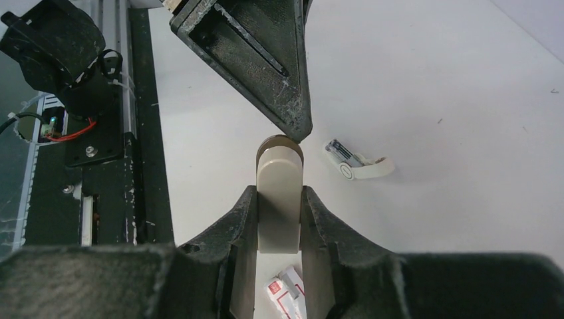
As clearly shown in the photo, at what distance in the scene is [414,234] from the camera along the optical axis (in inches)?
13.33

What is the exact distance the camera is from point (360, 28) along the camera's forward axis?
541 mm

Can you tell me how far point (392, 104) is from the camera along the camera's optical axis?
444 millimetres

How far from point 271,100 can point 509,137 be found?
0.43m

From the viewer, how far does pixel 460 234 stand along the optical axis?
1.115ft

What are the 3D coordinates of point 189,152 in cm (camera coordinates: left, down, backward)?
(12.9, -1.0, -38.8)

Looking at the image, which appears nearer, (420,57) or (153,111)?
(153,111)

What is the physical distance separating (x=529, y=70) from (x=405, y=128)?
0.940ft

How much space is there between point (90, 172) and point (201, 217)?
160 millimetres

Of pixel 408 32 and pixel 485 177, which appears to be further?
pixel 408 32

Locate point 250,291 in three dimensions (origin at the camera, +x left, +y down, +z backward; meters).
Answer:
(0.012, 0.046, -0.099)

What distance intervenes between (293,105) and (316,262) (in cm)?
9.1

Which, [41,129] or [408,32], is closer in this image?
[41,129]

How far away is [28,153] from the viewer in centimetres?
37.4

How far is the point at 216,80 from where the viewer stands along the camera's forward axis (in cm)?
45.8

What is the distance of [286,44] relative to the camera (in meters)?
0.15

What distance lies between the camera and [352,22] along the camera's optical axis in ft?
1.81
